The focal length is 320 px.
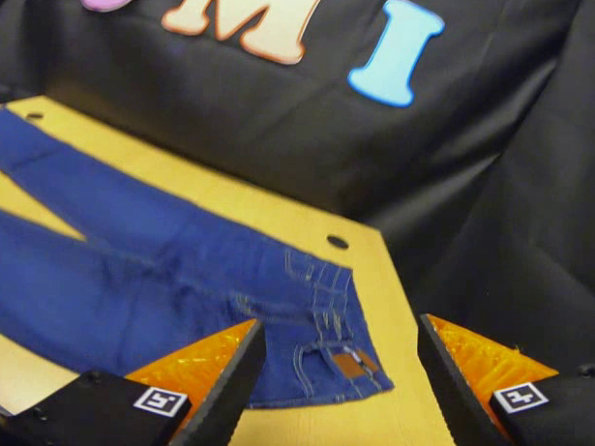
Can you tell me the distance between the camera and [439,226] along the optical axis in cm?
81.9

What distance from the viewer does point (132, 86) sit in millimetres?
559

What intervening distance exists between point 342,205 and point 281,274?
374 millimetres

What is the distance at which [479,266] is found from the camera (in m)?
0.723

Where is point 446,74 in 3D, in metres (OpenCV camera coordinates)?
(0.320, -0.367, 0.543)

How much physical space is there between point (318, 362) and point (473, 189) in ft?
2.205

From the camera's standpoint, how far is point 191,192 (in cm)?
61.4

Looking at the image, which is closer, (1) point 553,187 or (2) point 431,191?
(1) point 553,187

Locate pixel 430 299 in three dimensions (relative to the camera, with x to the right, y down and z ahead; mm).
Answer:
(395, 278, 860)

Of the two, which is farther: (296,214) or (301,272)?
(296,214)

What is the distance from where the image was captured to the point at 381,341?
1.398ft

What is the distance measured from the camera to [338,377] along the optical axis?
332 millimetres

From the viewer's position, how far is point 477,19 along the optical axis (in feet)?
1.512

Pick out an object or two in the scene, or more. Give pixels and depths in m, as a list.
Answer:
- waist (328, 335): 0.398 m
- jeans (110, 267): 0.354 m

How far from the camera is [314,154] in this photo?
2.252 feet

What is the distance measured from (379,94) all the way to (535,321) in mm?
710

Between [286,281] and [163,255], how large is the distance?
0.638 ft

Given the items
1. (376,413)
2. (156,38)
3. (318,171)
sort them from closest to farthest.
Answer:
(376,413), (156,38), (318,171)
